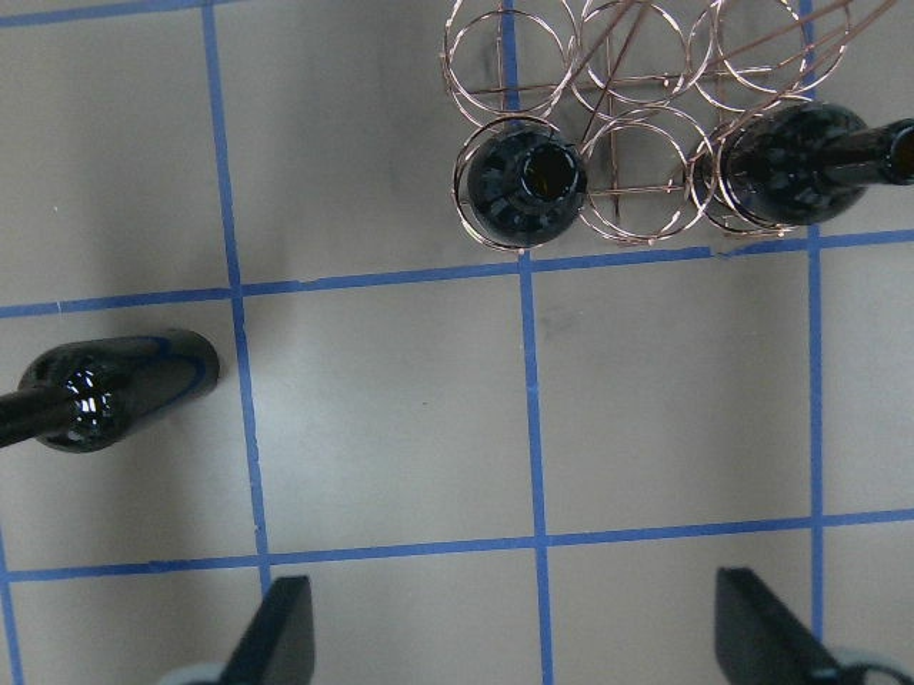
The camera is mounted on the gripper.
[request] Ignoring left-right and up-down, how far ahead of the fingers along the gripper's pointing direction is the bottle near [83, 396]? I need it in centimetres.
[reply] 23.8
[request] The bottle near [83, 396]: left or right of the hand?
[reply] left
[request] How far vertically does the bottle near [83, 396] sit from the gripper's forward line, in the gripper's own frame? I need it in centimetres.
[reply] up: 0.4
